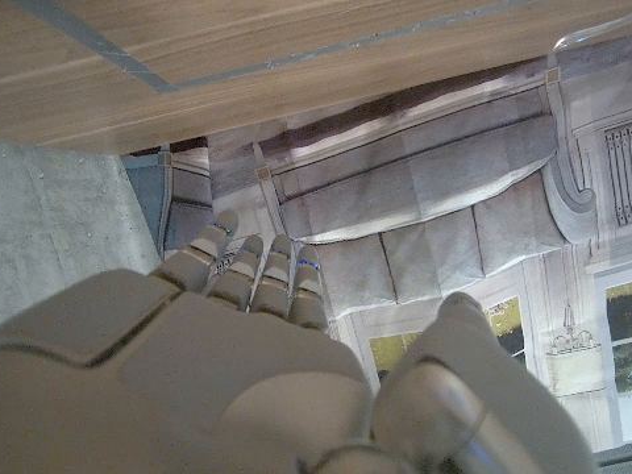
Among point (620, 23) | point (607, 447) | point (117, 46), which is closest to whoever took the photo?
point (117, 46)

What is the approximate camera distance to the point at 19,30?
0.192 m

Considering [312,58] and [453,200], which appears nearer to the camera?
[312,58]

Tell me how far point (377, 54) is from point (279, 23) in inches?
6.73

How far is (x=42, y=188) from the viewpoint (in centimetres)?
42.1

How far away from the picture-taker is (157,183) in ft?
1.983

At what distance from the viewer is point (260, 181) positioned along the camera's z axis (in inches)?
24.17

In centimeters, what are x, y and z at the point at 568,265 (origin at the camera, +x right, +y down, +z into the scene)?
(56.3, 5.9, 63.9)

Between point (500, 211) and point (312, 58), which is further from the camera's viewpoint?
point (500, 211)

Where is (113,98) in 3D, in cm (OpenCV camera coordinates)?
(-21.5, -13.7, 32.2)

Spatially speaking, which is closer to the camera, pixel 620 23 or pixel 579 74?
pixel 620 23

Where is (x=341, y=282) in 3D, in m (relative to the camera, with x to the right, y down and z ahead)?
(0.059, 0.096, 0.656)

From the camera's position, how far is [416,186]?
60.0 centimetres

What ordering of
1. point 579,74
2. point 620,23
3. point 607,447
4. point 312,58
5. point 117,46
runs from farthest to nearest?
point 607,447, point 579,74, point 620,23, point 312,58, point 117,46

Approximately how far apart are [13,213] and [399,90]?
0.631m

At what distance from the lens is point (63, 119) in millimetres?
350

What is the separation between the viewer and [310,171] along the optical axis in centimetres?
61.9

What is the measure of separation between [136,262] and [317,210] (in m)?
0.377

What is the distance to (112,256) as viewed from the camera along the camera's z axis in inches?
21.07

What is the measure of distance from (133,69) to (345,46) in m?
0.211

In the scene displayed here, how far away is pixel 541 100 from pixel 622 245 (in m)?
0.343

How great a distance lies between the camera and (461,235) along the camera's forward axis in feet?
1.983

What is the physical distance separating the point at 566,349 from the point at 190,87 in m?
0.903
